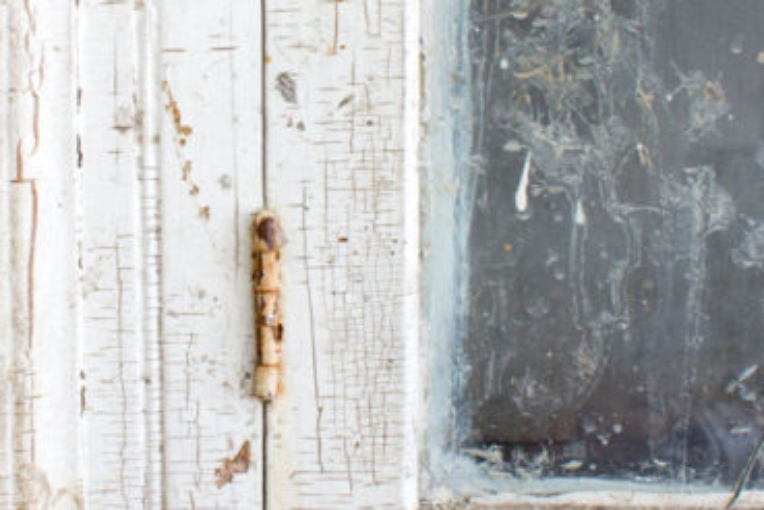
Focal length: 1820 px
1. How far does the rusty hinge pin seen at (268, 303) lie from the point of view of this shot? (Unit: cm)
Close to 61.0 centimetres.
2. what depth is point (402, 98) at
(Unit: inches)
24.2 inches or so.
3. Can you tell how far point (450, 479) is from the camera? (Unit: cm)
Roughly 63.7 centimetres.
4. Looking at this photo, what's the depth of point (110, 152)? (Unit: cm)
Point (110, 152) sits about 61.1 centimetres away.
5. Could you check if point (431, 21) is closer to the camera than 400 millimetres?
no
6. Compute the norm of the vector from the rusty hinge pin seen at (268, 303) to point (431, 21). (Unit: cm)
Approximately 11.3 centimetres.
